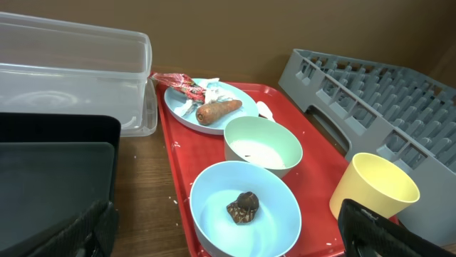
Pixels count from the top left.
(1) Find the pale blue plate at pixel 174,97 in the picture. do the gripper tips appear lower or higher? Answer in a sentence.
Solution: The gripper tips are lower in the picture.
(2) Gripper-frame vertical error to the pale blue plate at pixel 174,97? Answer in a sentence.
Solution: The up/down move of the end effector in its own frame that lines it up with the pale blue plate at pixel 174,97 is 7 cm down.
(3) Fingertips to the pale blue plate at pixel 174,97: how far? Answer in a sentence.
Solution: Distance from the claw tips to the pale blue plate at pixel 174,97 is estimated at 37 cm.
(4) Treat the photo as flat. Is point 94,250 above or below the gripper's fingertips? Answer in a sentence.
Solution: In the photo, point 94,250 is below the gripper's fingertips.
